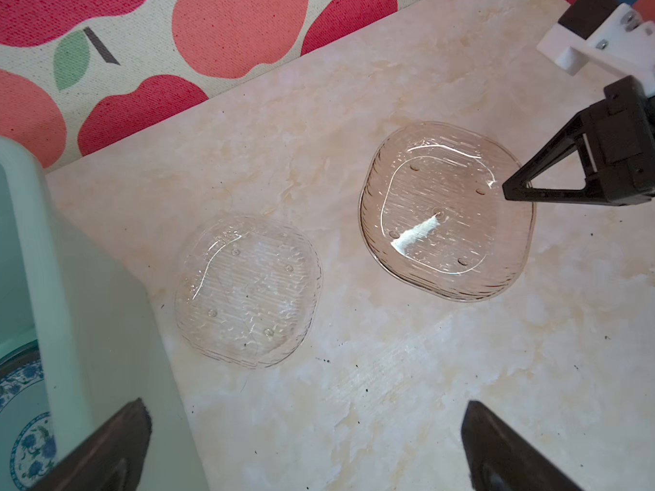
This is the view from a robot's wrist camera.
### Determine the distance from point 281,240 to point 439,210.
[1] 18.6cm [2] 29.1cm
1

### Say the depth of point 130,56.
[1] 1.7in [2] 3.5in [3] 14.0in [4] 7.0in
3

